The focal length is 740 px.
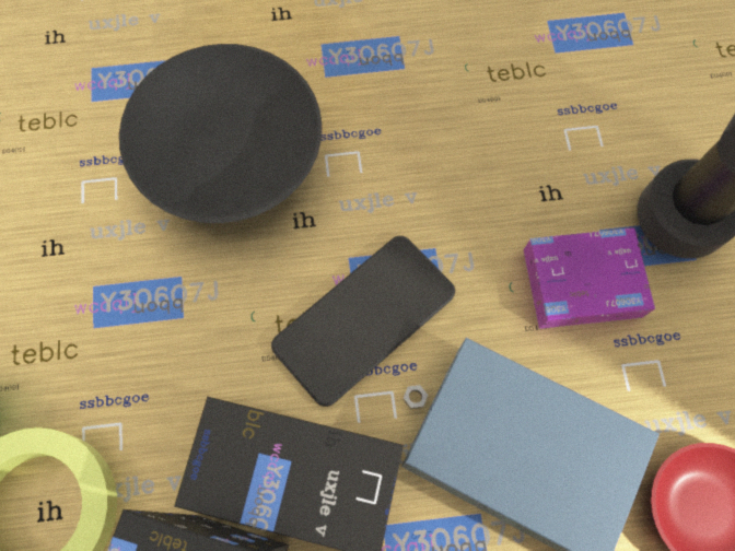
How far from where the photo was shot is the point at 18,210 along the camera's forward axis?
600mm

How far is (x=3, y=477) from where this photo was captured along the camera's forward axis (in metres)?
0.531

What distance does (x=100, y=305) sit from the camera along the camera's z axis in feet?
1.890

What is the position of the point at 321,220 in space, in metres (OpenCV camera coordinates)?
(-0.038, -0.046, 0.606)

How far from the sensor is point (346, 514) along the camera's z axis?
0.473 metres

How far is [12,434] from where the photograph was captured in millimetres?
518

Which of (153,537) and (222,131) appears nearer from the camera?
(153,537)

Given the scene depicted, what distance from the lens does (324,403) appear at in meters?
0.549

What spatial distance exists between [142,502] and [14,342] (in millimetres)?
163

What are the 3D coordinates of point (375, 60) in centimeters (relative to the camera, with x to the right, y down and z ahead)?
(0.7, -19.2, 65.7)

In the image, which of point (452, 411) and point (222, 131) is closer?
point (452, 411)

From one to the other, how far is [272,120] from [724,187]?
13.88 inches

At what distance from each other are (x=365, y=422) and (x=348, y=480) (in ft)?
0.257

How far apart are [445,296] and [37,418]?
1.067 ft

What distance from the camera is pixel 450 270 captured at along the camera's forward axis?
59.5 cm

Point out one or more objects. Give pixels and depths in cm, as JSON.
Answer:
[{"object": "bowl", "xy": [715, 502], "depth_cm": 53.9}, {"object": "box", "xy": [290, 477], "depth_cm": 47.9}, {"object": "nut", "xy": [420, 391], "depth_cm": 55.4}, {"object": "phone", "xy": [362, 320], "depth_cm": 57.0}]

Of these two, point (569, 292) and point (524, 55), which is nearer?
point (569, 292)

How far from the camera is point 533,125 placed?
64.0 centimetres
